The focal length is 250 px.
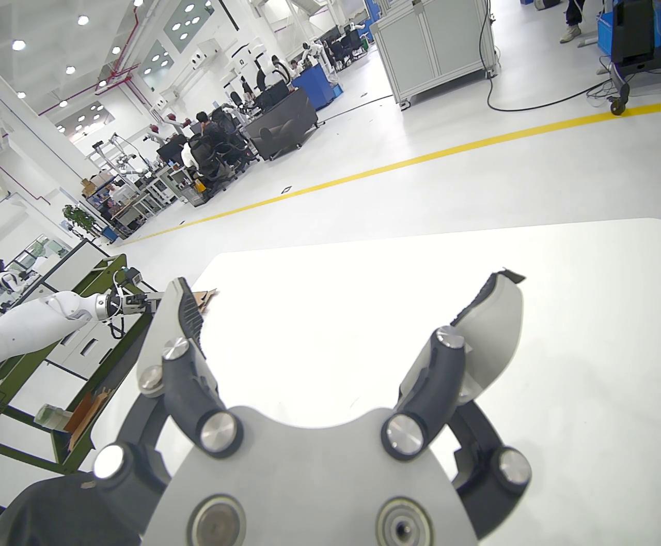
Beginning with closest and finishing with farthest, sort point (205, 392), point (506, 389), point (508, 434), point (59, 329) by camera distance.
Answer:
point (205, 392)
point (508, 434)
point (506, 389)
point (59, 329)

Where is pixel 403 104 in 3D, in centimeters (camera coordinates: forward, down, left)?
(269.7, -178.9, -91.8)

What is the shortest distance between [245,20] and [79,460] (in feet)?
24.015

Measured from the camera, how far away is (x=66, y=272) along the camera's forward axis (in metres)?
1.259

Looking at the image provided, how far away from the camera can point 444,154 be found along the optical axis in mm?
1706

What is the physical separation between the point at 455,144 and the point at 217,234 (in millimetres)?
2600

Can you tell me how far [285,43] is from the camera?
508.8cm

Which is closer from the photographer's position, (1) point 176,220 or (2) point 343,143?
(2) point 343,143

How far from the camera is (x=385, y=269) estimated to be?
43.6cm

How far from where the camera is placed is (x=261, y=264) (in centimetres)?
67.1

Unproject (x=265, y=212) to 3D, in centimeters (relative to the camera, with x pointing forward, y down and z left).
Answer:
(266.9, -54.6, 62.1)

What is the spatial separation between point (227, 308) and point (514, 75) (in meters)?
3.003

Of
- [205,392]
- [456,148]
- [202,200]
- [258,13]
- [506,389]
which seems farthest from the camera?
[258,13]

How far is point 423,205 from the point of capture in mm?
1455

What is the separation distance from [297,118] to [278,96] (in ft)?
1.294

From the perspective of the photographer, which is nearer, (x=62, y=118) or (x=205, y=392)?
(x=205, y=392)

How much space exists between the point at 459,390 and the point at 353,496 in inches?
1.50

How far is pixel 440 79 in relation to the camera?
2300 millimetres

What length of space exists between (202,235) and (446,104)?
3.177 metres

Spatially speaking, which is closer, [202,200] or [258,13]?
[202,200]

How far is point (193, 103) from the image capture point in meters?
6.186

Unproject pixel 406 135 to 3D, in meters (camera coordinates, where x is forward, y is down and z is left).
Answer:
(2.228, -1.181, -0.779)

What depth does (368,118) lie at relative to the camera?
3.056 metres
